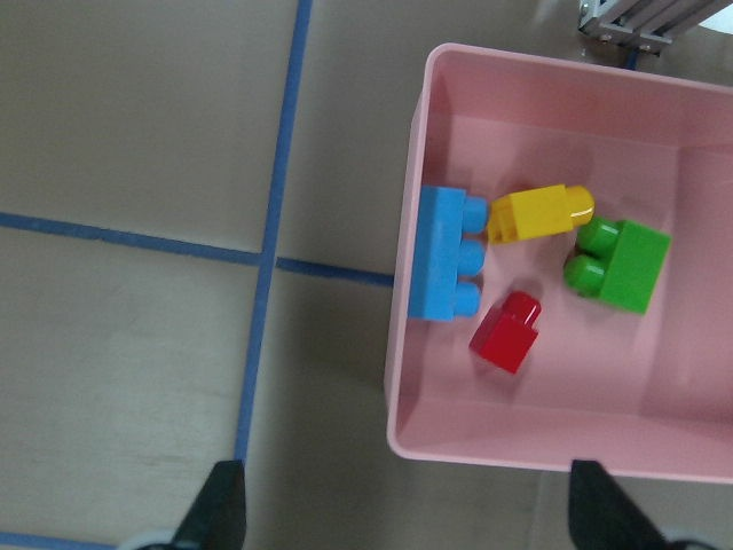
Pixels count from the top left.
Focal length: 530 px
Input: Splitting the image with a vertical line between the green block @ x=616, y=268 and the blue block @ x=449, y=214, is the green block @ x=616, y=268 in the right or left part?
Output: right
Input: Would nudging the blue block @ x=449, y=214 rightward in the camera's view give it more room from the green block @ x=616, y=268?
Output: no
